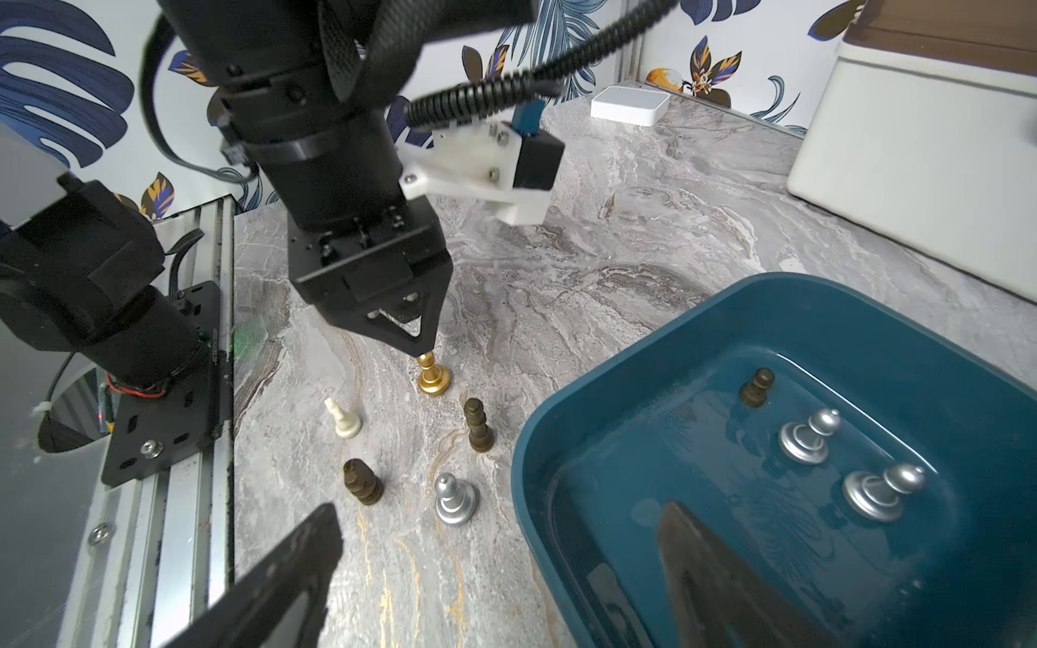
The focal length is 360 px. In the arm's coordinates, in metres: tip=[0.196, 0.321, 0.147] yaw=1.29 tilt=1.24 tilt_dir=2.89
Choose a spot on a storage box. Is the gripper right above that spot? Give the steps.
Storage box: pixel (673, 337)
Where the gripper would land: (524, 610)
Error right in the picture ≈ 0.099 m
Error up in the picture ≈ 0.119 m
Picture right, in the arm's axes = (cos(yaw), sin(yaw)) = (cos(1.29), sin(1.29)) = (0.277, 0.961)
Picture up, in the arm's axes = (-sin(yaw), cos(yaw)) = (-0.961, 0.277)
Move = error right · picture right + error up · picture up = 0.099 · (0.277, 0.961) + 0.119 · (-0.961, 0.277) = (-0.087, 0.128) m
Goal = tip + move = (0.196, 0.321) + (-0.087, 0.128) = (0.109, 0.449) m
Length of the move = √((-0.087)² + 0.128²) = 0.155 m
Lined up (within 0.02 m)? 0.155 ≥ 0.02, so no
